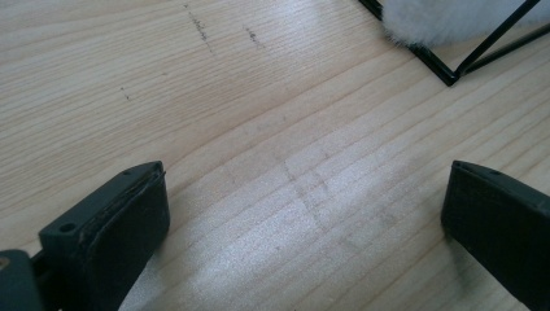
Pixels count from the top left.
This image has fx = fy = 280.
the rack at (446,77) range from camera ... 12.0 cm
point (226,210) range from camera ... 9.8 cm
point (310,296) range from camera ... 8.6 cm
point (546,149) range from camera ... 10.7 cm
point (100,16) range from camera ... 14.2 cm
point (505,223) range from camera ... 6.5 cm
